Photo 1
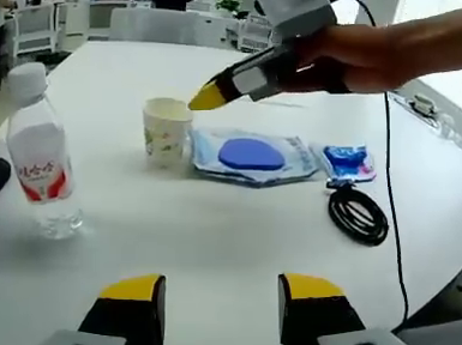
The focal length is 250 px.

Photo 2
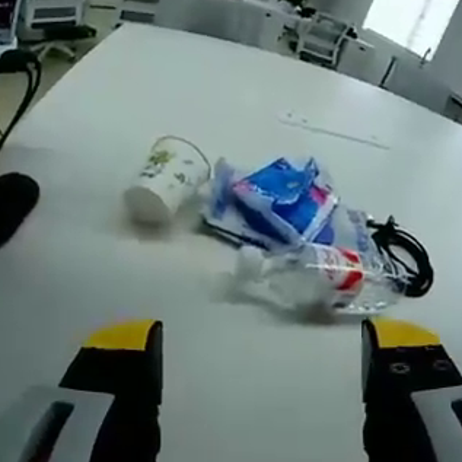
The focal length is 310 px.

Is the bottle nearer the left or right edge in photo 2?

right

